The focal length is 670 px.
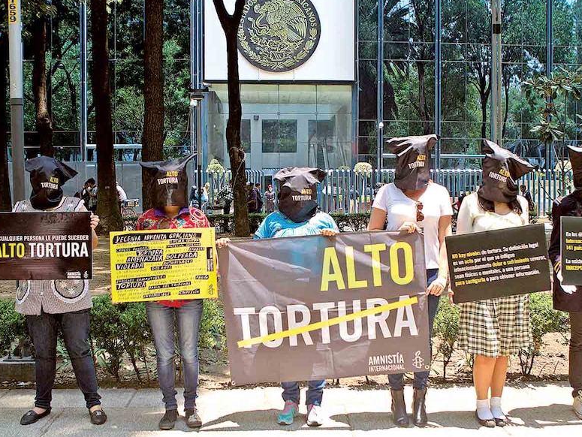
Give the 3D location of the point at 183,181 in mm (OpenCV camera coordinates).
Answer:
(-833, -288, 5211)

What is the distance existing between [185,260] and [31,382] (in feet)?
7.47

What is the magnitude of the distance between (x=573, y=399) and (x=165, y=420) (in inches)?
136

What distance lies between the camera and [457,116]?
3796 centimetres

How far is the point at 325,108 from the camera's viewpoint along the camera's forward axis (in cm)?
3725

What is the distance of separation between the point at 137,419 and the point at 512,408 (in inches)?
123

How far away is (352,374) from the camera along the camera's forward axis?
208 inches

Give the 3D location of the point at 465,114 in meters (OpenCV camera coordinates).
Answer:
(9.85, -5.88, 37.93)

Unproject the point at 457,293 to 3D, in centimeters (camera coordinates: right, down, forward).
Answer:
(128, 58, 515)

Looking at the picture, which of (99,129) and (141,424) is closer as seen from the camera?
(141,424)

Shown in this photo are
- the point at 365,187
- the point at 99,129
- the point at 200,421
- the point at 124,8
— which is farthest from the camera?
the point at 124,8

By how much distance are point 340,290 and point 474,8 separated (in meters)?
36.3

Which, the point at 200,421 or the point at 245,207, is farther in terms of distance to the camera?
the point at 245,207

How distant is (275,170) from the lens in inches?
1325

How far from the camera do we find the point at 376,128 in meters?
37.3

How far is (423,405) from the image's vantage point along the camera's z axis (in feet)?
17.4

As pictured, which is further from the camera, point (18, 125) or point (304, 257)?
point (18, 125)

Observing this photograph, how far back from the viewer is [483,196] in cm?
525

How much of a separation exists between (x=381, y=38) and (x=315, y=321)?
3410 centimetres

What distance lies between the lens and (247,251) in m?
5.31

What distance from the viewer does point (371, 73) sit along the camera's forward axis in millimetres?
37332

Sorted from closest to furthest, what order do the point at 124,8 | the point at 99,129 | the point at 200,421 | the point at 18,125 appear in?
the point at 200,421 < the point at 18,125 < the point at 99,129 < the point at 124,8

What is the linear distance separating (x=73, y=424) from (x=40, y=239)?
4.89 ft
